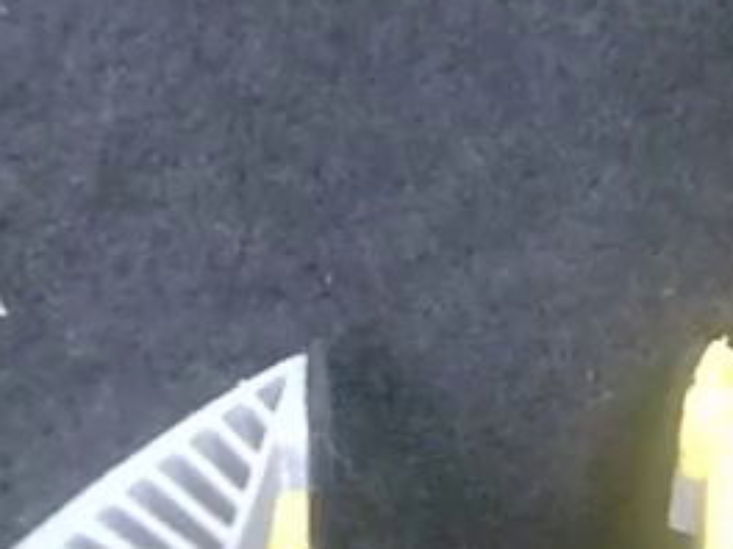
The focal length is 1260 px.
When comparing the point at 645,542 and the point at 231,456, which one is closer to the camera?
the point at 231,456

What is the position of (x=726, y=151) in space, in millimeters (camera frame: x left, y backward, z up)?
(-35, -120, 12)

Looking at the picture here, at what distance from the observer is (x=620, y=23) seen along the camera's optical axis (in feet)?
0.381

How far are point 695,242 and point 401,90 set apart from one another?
1.29 inches

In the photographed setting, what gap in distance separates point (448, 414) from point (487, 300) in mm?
12

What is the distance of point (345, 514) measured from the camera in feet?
0.413

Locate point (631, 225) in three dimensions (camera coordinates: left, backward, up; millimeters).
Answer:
(-26, -121, 5)

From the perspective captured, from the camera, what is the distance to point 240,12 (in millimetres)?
113

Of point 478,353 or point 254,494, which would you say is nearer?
point 254,494

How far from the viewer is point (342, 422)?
0.123 meters

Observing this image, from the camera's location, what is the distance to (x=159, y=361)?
4.76 inches

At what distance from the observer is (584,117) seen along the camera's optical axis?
0.118m

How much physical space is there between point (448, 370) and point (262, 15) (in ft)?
0.125

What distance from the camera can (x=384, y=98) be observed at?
0.116 m

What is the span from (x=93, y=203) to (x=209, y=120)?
0.043 feet

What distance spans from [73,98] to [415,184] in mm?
32

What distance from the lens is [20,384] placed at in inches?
4.74

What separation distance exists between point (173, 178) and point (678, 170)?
0.048 meters

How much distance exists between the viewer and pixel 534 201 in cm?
12.0

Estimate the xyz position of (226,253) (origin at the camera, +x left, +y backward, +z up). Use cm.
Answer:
(1.3, -11.9, 0.2)
